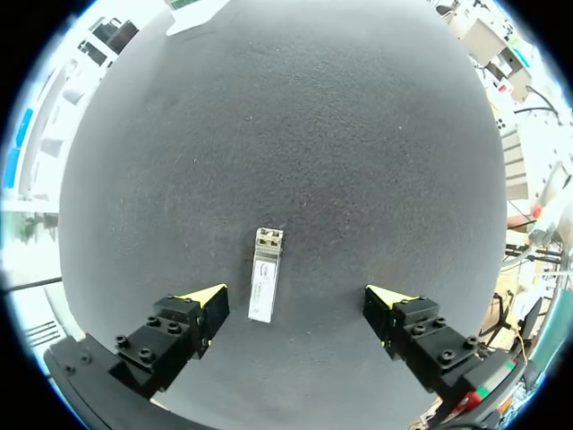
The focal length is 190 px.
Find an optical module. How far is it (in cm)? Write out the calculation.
Position in the image: (261, 287)
Endpoints: (252, 273), (278, 276)
Size in the image = √((278 − 252)² + (276 − 273)²) = 26 px
Real size ≈ 1.4 cm
Depth = focal length × real size / size in the image = 190 × 1.4 / 26 = 10.2 cm
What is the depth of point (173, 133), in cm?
11.2
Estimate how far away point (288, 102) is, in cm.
10.8
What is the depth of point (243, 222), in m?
0.107
